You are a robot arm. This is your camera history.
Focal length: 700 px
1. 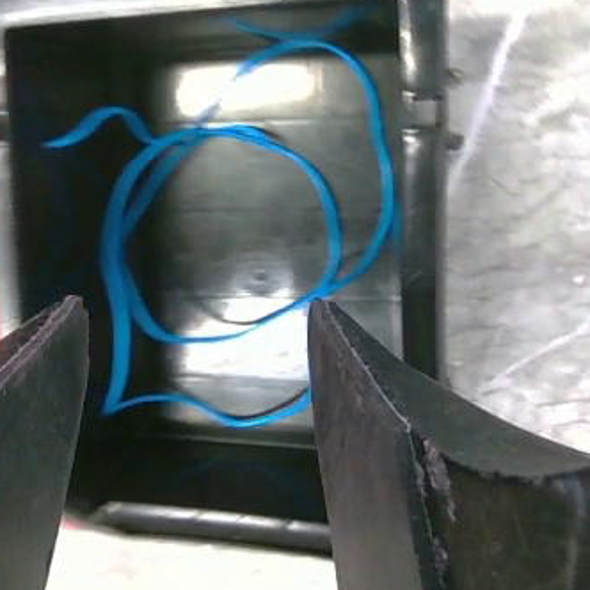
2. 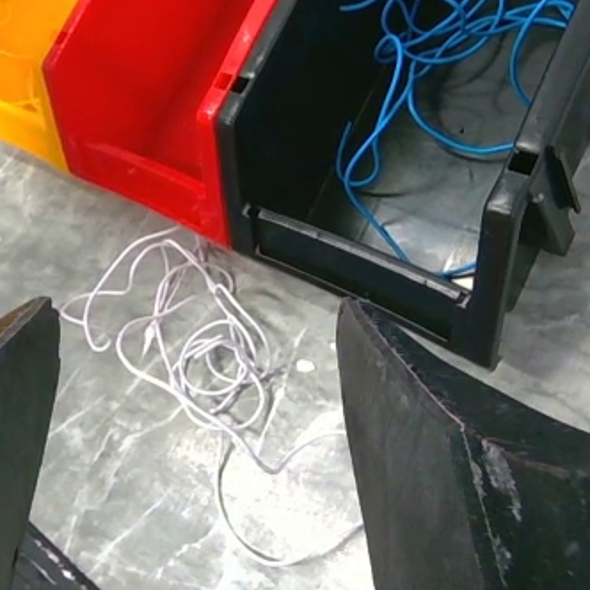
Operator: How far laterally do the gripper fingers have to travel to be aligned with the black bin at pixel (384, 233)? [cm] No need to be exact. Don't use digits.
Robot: right by seven centimetres
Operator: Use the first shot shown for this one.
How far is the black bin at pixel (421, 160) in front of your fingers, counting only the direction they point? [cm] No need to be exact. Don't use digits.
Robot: three centimetres
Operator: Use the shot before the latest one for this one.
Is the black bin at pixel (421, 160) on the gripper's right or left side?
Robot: right
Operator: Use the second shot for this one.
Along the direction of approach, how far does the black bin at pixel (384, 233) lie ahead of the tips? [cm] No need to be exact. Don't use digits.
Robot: eleven centimetres
